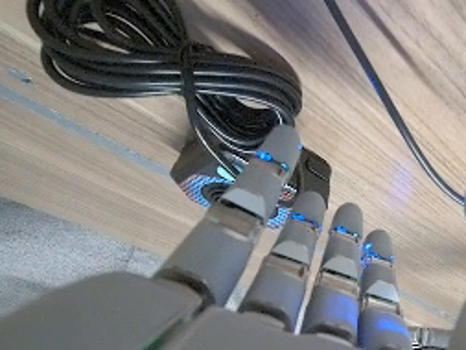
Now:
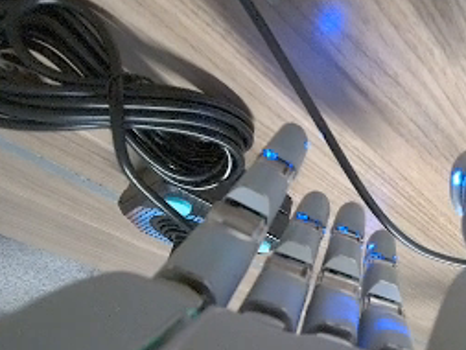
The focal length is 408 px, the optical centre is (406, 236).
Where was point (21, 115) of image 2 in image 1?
[99, 81]
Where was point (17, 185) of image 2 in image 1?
[71, 163]
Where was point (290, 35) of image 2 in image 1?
[342, 1]
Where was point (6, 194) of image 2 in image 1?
[60, 172]
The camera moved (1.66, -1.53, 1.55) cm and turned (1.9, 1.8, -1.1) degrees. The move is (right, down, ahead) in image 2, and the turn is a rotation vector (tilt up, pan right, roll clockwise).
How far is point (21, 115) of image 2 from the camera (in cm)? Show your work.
Same point in image 1: (99, 81)
Lens distortion: small, but non-square pixels can throw off triangulation
Depth ≈ 16.7 cm
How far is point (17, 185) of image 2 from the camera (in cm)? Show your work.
Same point in image 1: (71, 163)
Lens distortion: small, but non-square pixels can throw off triangulation
Depth ≈ 34.8 cm
